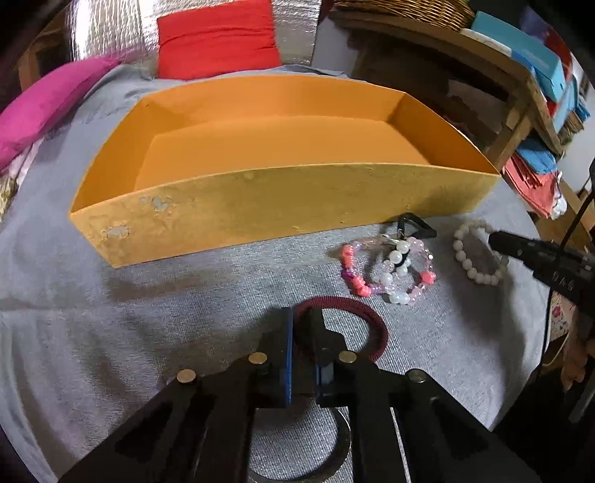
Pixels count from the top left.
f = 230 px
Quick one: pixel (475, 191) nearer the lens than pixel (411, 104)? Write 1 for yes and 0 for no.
1

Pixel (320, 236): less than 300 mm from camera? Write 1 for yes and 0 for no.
1

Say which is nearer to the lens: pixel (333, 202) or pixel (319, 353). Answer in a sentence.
It looks like pixel (319, 353) is nearer.

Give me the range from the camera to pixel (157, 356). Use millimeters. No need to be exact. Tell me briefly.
Maybe 107 mm.

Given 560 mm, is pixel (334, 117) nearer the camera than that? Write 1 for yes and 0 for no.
1

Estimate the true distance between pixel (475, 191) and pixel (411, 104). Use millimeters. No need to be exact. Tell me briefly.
170 mm or so.

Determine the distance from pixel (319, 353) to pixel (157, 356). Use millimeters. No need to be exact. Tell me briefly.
Estimated: 97 mm.

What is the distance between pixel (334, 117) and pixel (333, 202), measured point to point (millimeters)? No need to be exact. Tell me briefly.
Looks like 215 mm.

